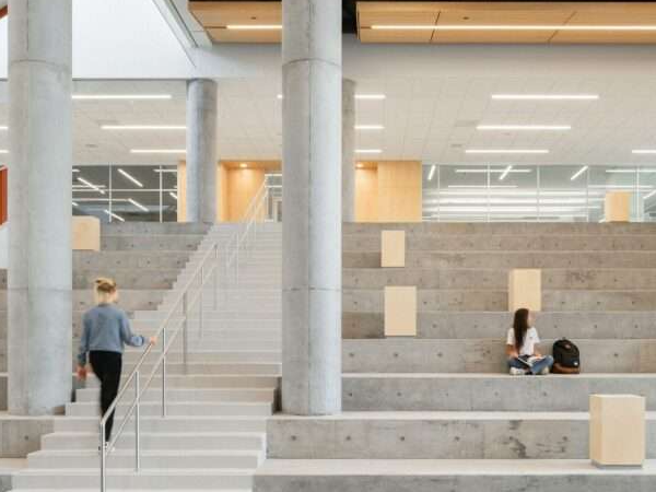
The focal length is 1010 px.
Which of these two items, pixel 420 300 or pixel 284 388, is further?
pixel 420 300

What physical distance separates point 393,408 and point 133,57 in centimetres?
1423

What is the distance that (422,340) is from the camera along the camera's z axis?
14300 mm

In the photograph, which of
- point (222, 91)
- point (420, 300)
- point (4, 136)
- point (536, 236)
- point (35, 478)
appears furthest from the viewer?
point (4, 136)

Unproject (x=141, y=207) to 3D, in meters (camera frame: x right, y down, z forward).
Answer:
(-7.04, -1.47, 38.32)

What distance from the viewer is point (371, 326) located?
50.3 ft

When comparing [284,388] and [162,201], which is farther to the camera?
[162,201]

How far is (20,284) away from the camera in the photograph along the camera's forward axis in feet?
41.2

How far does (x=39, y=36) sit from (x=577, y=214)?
90.8 ft

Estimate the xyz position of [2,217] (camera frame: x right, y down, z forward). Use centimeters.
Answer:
(-618, -56, 1936)

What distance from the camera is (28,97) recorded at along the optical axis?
1251cm

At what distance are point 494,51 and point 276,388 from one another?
41.8ft

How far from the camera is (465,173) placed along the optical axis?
36767mm

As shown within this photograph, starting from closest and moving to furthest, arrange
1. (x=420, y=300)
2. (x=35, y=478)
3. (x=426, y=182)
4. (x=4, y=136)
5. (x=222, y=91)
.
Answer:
(x=35, y=478) < (x=420, y=300) < (x=222, y=91) < (x=4, y=136) < (x=426, y=182)

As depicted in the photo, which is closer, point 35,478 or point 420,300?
point 35,478

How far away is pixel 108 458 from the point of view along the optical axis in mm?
11060

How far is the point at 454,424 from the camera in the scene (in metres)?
11.5

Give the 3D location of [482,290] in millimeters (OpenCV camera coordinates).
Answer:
(2595, 742, 16824)

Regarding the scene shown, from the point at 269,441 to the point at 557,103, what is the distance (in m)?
16.7

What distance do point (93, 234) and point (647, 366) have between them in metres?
10.5

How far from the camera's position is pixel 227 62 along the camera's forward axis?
23.8 metres

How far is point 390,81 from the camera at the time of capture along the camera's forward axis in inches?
932

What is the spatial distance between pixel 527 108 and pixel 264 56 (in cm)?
738
